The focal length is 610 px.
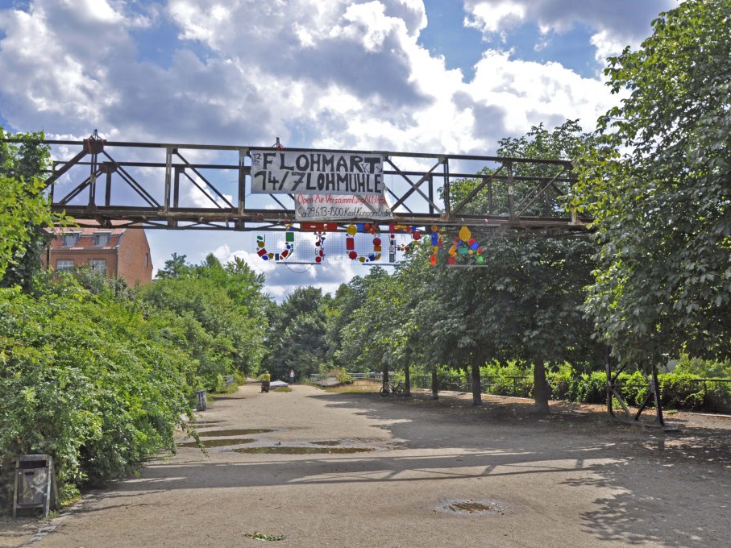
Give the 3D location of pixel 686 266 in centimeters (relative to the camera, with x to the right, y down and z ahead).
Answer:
(520, -12, 1001)

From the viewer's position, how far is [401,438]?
1616 cm

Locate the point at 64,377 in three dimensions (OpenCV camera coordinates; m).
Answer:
(-3.85, 1.33, 7.74)

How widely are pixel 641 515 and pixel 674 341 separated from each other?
529 cm

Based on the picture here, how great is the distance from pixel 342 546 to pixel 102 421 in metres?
3.90

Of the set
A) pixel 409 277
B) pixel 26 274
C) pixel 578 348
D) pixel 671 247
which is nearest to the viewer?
pixel 671 247

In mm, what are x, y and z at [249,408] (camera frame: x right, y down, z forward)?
(-5130, 5964, 26885)

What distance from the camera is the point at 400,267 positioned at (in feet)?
107

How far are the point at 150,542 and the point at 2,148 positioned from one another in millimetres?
11514

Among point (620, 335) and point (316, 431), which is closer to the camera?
point (620, 335)

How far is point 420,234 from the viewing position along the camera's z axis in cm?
1437

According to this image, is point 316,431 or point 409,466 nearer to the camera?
point 409,466

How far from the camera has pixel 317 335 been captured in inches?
2907

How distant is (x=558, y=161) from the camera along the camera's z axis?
49.6 ft

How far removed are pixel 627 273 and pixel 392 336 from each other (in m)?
17.3

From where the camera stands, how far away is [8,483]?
7423 mm

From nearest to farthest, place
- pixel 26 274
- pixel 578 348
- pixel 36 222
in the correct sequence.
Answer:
pixel 36 222, pixel 26 274, pixel 578 348

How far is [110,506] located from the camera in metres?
8.20

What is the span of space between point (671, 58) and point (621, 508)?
855 cm

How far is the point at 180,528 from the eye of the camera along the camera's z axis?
23.5ft

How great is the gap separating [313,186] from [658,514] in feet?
29.0

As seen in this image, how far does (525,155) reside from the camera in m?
21.6

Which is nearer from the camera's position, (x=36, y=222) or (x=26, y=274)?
(x=36, y=222)
